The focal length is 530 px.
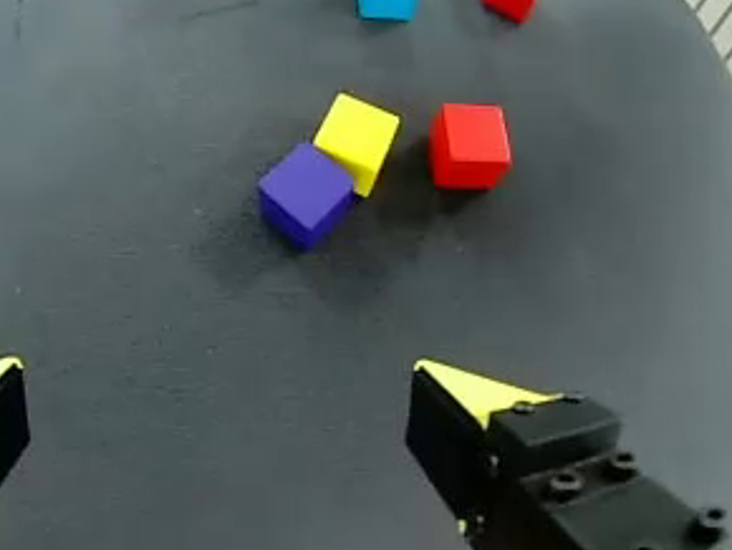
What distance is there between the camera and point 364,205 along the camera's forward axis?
0.824 ft

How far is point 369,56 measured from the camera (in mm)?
276

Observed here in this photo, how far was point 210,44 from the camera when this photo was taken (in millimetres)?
264

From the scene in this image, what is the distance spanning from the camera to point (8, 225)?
0.219m

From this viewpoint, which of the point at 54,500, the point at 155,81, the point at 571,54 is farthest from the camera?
the point at 571,54

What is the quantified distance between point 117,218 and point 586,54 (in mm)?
296

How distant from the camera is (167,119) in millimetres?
248

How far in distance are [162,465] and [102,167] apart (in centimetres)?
14.8

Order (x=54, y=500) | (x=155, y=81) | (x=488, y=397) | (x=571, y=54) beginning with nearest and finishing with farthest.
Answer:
(x=488, y=397), (x=54, y=500), (x=155, y=81), (x=571, y=54)

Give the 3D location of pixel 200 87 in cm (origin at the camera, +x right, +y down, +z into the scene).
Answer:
(-8.5, -9.8, 25.6)

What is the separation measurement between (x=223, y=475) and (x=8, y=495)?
0.100m

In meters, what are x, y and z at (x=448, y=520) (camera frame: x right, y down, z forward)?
(0.042, 0.109, 0.218)

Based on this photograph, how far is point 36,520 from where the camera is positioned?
0.187 metres

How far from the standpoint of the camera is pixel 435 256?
0.819ft

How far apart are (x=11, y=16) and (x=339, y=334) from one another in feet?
0.926

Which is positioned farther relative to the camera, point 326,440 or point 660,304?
point 660,304

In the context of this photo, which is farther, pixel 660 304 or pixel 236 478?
pixel 660 304

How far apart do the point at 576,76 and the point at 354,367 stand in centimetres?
21.6

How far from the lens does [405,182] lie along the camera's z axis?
0.844 ft

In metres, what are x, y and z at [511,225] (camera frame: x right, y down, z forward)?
(0.073, -0.022, 0.260)

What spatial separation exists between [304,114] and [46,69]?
0.153m

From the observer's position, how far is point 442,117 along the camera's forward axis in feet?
0.786

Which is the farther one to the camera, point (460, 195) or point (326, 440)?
point (460, 195)
